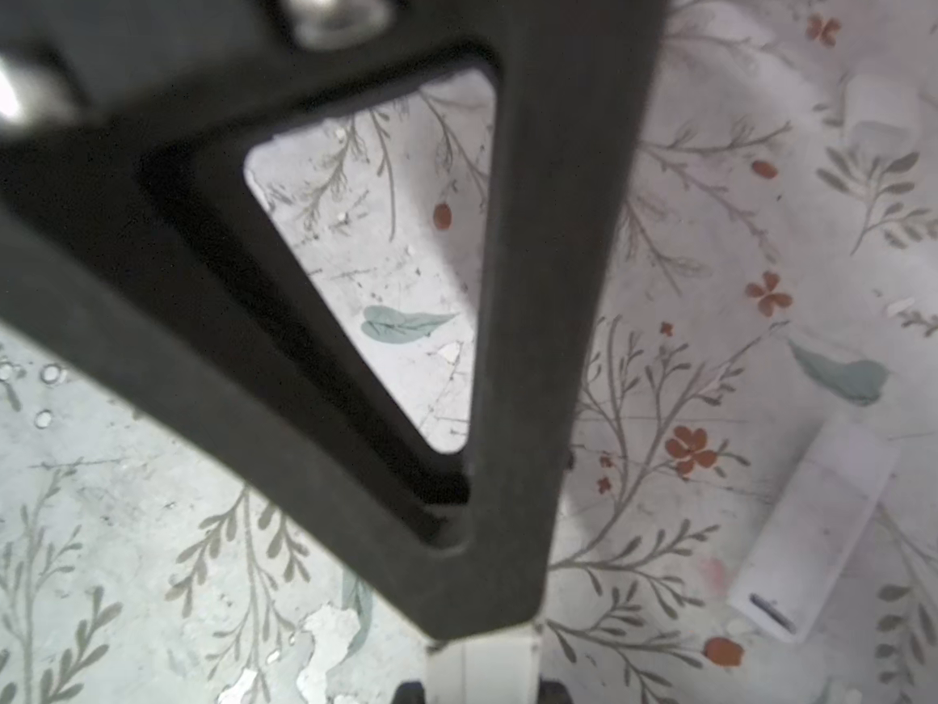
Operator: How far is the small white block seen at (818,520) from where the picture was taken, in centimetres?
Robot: approximately 13.2 cm
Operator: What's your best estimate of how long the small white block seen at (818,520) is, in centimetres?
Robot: approximately 5.5 cm
